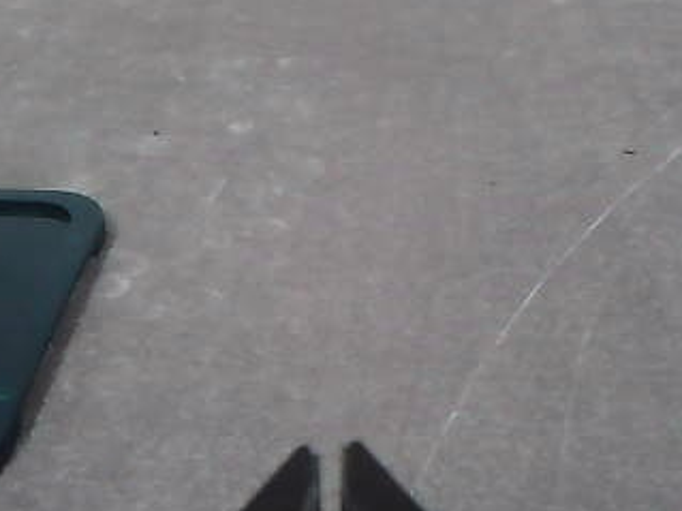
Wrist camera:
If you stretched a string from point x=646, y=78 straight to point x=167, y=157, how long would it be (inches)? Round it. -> Straight line: 11 in.
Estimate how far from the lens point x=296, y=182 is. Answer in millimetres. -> It's 423 mm away.
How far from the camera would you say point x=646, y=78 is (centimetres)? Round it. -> 53 cm, roughly.
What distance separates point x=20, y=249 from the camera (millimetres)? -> It's about 364 mm away.
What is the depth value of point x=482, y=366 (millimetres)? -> Looks like 325 mm.
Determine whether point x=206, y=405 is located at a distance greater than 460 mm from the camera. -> No
